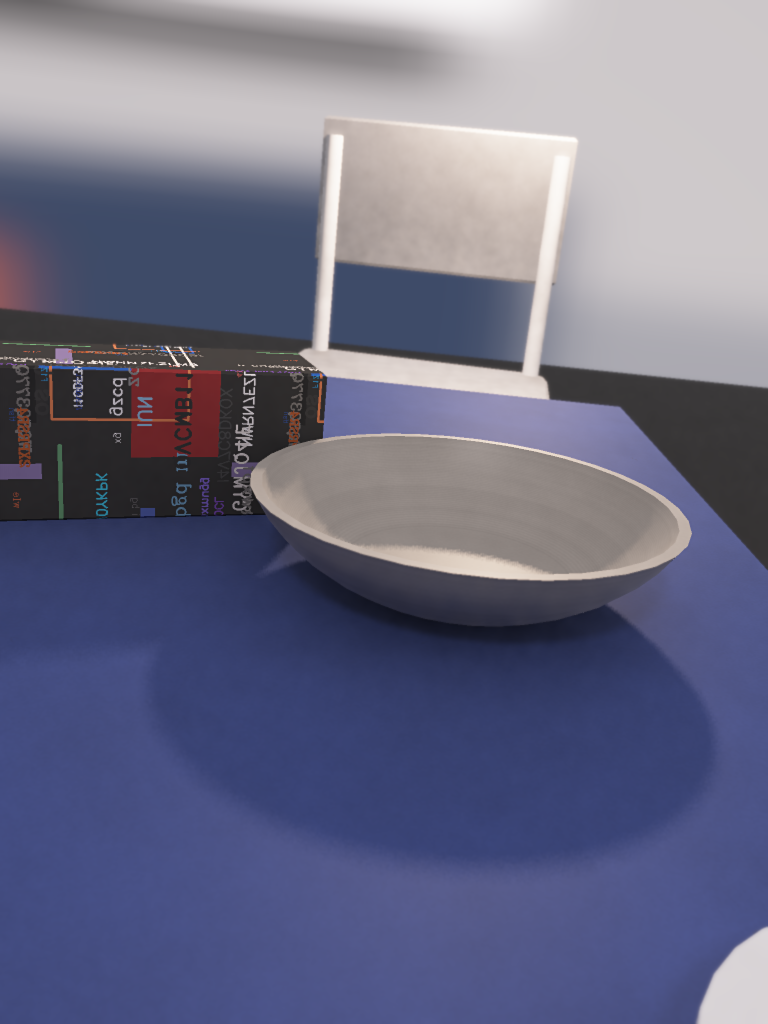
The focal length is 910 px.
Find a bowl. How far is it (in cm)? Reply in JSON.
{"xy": [467, 525], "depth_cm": 28.0}
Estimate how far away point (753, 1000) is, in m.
0.100
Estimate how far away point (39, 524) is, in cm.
26.0
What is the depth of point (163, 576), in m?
0.235
